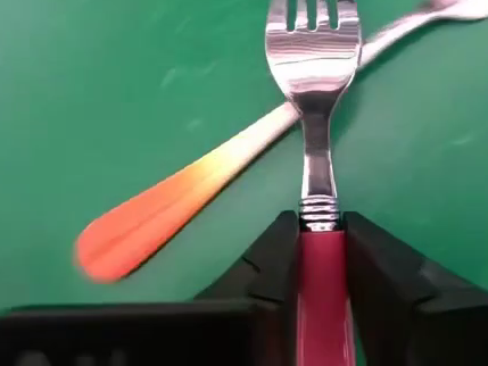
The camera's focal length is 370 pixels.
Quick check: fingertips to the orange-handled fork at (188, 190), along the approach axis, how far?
0.4 in.

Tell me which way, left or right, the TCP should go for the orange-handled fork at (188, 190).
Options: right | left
left

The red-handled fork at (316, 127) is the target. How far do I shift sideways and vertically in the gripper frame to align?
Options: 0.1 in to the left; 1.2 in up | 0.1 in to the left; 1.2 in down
0.1 in to the left; 1.2 in up

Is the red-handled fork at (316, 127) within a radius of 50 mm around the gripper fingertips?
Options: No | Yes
Yes

